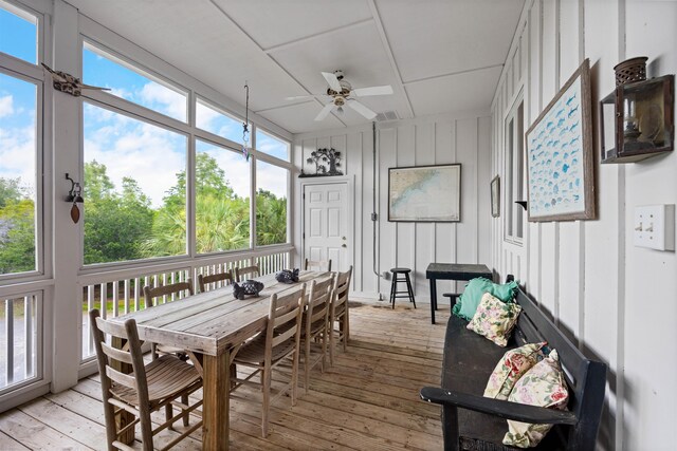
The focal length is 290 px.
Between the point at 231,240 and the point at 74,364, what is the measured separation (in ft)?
7.30

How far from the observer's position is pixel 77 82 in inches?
95.0

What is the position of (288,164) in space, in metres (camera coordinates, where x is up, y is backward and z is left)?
(1.18, -5.54, 0.97)

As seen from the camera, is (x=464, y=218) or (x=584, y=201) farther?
(x=464, y=218)

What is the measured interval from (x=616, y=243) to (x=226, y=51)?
11.6 feet

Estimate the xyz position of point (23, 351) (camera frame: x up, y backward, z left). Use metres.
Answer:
(-0.98, -2.24, 2.46)

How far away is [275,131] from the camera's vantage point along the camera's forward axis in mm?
5168

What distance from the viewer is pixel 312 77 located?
140 inches

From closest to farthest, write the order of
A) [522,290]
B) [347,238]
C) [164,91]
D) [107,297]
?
[522,290], [107,297], [164,91], [347,238]

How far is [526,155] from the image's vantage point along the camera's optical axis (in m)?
2.14

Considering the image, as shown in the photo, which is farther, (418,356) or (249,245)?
(249,245)

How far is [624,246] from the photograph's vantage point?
3.37 feet

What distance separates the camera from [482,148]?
449 cm

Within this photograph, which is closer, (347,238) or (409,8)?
(409,8)

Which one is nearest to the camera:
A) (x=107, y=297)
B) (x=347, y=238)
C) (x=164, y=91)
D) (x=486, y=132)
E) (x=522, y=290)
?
(x=522, y=290)

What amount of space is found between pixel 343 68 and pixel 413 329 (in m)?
3.28

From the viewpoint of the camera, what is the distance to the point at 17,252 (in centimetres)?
219

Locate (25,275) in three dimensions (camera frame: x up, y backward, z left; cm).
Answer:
(-38, -218, 237)

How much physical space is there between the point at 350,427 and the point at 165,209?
3.01 m

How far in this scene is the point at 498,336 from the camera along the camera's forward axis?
2152 millimetres

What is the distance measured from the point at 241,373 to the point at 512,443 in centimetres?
223

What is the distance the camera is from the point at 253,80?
3.64 meters

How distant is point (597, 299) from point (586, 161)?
1.95ft
